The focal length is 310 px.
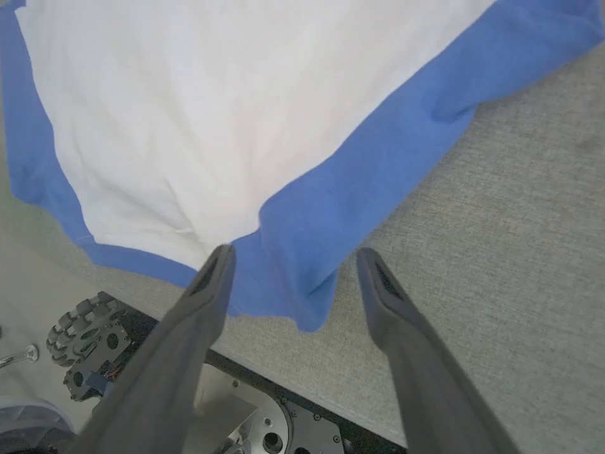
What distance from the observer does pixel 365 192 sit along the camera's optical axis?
0.427 ft

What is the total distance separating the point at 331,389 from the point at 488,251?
0.097 meters

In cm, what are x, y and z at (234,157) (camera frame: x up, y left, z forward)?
(3.9, 3.8, 17.1)

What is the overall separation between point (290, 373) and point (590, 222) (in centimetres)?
14.8

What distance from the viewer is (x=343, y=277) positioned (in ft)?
0.512

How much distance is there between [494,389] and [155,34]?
0.872ft

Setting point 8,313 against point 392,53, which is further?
point 8,313

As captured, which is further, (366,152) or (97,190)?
(97,190)

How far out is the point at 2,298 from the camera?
877 millimetres

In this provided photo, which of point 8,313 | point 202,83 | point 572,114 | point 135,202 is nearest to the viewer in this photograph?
point 572,114

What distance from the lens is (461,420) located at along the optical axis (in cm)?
5.6

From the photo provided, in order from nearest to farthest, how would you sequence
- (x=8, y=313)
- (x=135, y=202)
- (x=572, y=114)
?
(x=572, y=114)
(x=135, y=202)
(x=8, y=313)

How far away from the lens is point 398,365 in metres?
0.076

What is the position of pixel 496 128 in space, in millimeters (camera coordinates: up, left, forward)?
(41, -81, 133)

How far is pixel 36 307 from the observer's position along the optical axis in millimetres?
813

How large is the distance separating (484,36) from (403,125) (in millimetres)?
44

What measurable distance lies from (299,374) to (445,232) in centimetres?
10.1

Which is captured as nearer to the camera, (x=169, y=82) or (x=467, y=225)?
(x=467, y=225)

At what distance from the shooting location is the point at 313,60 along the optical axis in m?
0.158

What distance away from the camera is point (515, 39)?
0.381 ft

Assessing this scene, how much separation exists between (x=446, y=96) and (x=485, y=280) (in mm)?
77

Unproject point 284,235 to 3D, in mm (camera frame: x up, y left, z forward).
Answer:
(-4, 8, 136)

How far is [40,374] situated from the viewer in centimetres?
80.2
